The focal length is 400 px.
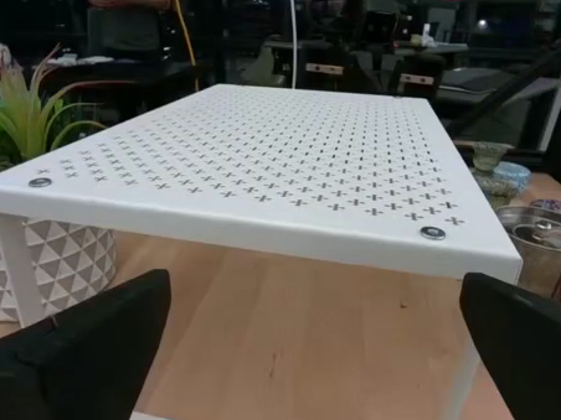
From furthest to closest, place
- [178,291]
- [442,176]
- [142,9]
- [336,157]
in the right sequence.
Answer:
[142,9], [178,291], [336,157], [442,176]

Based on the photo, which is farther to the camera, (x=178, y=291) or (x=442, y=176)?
(x=178, y=291)

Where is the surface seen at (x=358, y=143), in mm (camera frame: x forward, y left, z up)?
(256, -49, 42)

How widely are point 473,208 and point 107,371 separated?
15.1 cm

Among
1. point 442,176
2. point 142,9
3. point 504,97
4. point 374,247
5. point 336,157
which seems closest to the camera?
point 374,247

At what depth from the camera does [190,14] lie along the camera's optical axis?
273.0 centimetres

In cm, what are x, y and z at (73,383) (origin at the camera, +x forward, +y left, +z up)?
(6.6, 3.5, -2.9)

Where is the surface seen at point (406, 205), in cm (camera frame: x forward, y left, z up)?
(17.2, -5.4, 0.2)

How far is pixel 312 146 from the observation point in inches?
9.67

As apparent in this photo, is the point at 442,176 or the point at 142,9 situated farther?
the point at 142,9

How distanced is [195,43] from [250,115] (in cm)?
276.3

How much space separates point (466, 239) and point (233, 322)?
22.6cm

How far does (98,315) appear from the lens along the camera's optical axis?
0.247 ft

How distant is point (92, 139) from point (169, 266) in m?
0.178

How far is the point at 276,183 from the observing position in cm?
19.0

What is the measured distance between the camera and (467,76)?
120.7 centimetres

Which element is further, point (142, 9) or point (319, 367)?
point (142, 9)

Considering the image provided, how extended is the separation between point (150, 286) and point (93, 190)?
104 mm

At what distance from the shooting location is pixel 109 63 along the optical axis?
240.0cm

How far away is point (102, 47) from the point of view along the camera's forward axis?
104.64 inches

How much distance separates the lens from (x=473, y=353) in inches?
6.02

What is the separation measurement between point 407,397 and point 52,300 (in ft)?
0.864

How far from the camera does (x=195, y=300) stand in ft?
1.157
